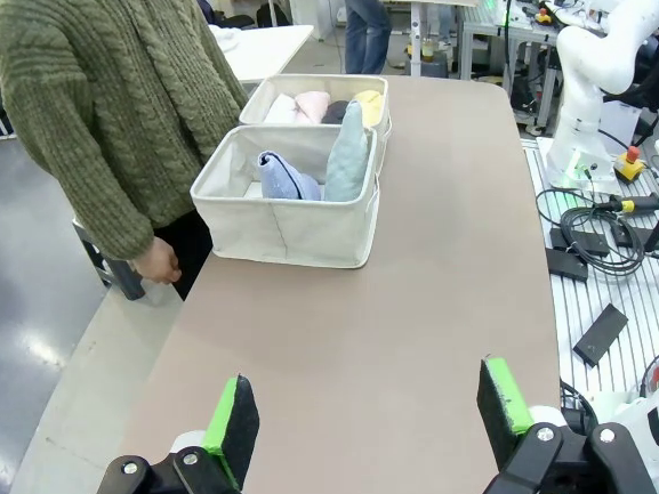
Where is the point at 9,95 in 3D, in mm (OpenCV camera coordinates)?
(-461, -225, 443)

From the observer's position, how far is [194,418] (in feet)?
1.710

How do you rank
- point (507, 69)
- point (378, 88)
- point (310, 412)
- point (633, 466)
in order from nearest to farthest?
point (633, 466) → point (310, 412) → point (378, 88) → point (507, 69)

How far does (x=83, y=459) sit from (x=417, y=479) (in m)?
1.442

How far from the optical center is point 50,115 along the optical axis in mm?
485

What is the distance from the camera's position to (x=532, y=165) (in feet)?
3.469

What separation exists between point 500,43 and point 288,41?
217.0cm

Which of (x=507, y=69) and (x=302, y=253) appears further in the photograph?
(x=507, y=69)

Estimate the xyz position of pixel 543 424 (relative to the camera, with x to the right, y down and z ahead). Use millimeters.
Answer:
(56, 46, 92)

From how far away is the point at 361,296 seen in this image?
0.641 metres

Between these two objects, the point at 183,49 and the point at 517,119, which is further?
the point at 517,119

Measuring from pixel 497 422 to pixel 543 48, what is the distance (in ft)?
10.623

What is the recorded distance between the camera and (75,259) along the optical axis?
81.06 inches

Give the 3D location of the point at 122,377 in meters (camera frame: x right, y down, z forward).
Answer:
(-0.860, 0.537, 1.517)

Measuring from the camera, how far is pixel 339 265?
67.4 centimetres

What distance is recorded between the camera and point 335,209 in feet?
1.917

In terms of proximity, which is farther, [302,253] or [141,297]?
[141,297]

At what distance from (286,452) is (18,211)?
3.079 metres

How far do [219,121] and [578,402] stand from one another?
84.3cm

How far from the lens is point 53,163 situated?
1.697ft

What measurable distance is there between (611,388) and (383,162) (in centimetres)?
65.0

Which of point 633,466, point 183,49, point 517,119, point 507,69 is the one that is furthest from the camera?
point 517,119

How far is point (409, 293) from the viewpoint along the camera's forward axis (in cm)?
63.5
